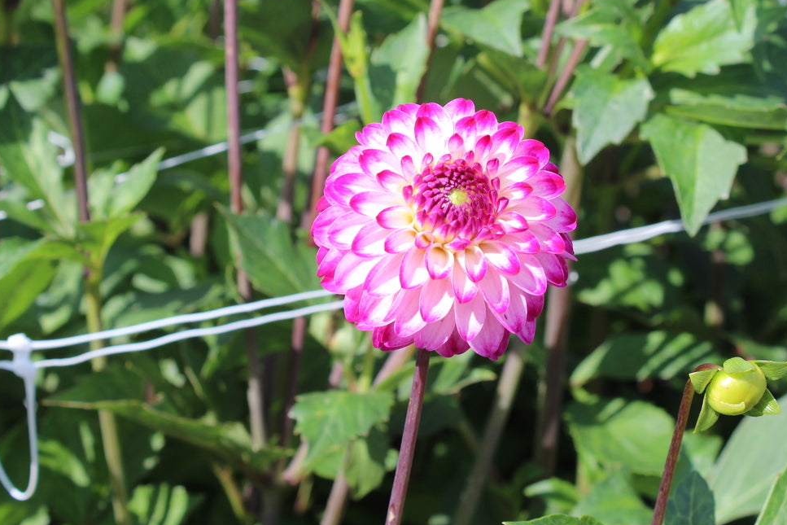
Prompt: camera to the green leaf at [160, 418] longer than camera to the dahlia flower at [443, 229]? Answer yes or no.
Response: yes

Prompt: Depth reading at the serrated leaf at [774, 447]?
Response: The serrated leaf at [774, 447] sits about 61.3cm away.

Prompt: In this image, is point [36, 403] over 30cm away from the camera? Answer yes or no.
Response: yes

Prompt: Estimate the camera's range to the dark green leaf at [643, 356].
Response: Close to 65.1cm.

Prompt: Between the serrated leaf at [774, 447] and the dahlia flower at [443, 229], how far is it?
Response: 26.7cm

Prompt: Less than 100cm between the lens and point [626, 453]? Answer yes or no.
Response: yes

